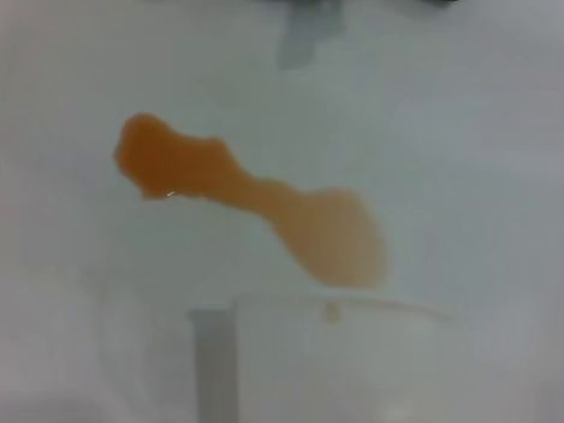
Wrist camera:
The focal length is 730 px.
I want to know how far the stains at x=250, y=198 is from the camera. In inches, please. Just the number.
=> 11.9
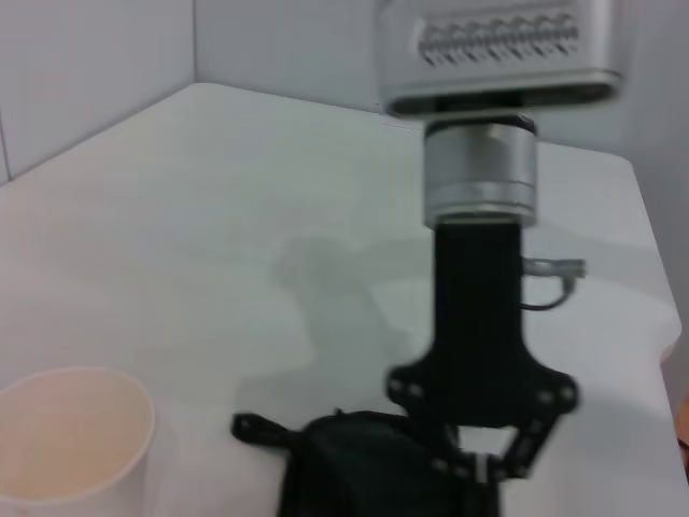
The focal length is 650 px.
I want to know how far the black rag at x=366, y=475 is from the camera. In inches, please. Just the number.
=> 13.8
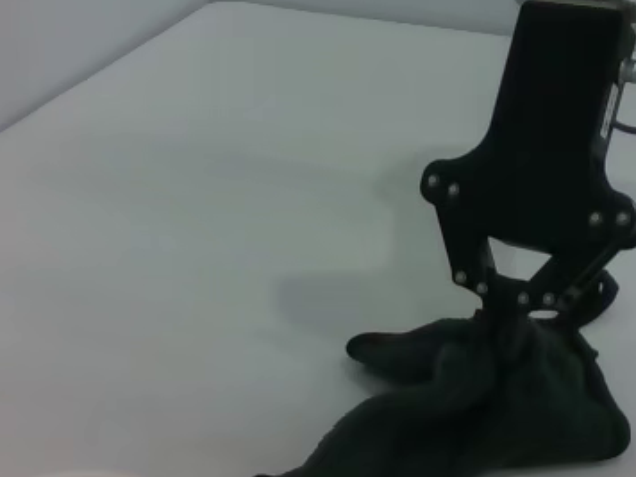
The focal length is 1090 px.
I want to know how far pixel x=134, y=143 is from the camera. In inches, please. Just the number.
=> 27.5
